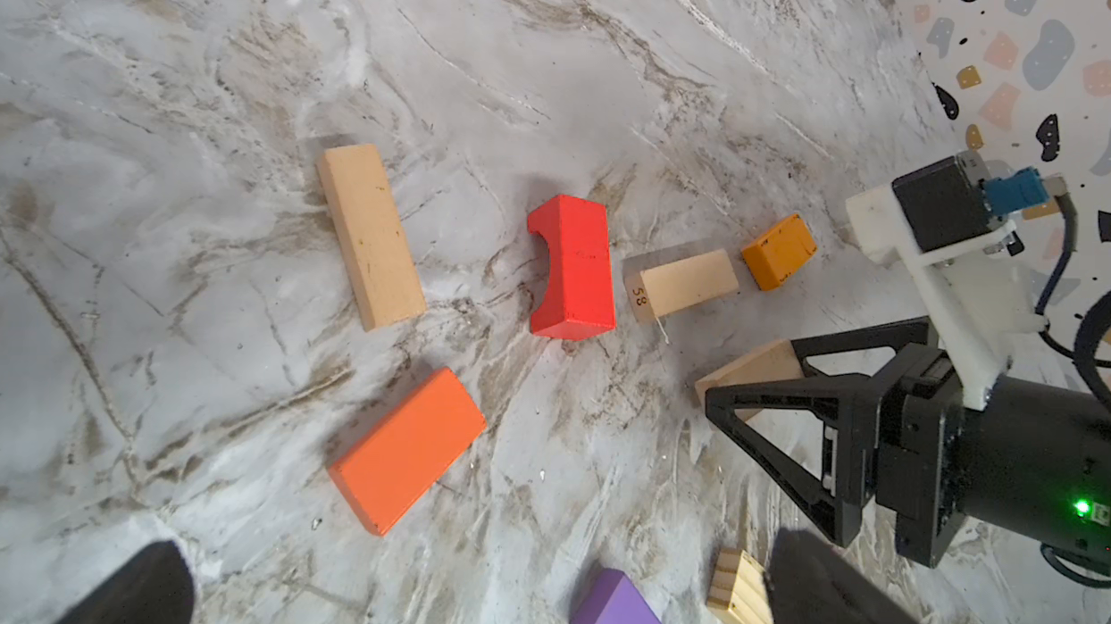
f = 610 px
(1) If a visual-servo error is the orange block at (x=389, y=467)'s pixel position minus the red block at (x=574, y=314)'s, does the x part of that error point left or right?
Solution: Left
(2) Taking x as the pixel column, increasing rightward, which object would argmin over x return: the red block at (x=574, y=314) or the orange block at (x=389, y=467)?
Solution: The orange block
